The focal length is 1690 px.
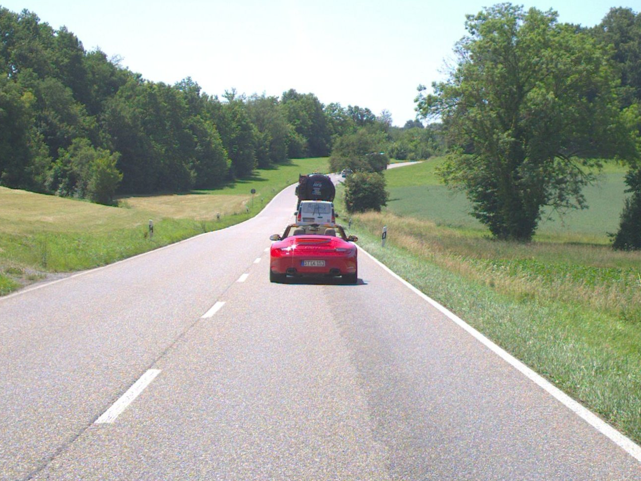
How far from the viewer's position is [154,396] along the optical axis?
14.1 m

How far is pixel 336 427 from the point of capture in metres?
12.0

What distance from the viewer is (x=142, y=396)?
1400cm

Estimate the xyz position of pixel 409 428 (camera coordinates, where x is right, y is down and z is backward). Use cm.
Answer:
(63, 132, -1195)

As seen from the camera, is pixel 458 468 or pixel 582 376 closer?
pixel 458 468

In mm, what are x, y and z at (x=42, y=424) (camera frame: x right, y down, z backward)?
(-1984, 1305, -12180)

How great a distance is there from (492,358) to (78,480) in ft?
28.5

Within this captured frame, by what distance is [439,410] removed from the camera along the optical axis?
13163 millimetres

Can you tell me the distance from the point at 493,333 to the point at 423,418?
8884 millimetres

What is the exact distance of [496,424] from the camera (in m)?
12.2

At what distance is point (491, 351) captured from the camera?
60.7ft

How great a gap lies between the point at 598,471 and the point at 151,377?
242 inches

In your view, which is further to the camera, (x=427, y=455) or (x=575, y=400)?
(x=575, y=400)

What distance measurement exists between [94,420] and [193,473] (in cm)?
267

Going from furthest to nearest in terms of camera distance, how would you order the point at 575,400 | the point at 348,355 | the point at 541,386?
the point at 348,355, the point at 541,386, the point at 575,400

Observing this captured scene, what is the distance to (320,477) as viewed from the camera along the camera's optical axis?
978cm

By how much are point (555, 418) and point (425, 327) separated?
9.61m

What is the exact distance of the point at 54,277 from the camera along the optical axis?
34.7 meters

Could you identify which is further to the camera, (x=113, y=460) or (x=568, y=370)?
(x=568, y=370)

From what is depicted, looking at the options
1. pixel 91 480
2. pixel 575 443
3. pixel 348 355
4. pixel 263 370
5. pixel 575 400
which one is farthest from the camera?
pixel 348 355

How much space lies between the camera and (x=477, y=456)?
10722mm

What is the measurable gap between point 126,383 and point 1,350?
3605mm

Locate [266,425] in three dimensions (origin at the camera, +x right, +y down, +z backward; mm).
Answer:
(-385, 1313, -12100)
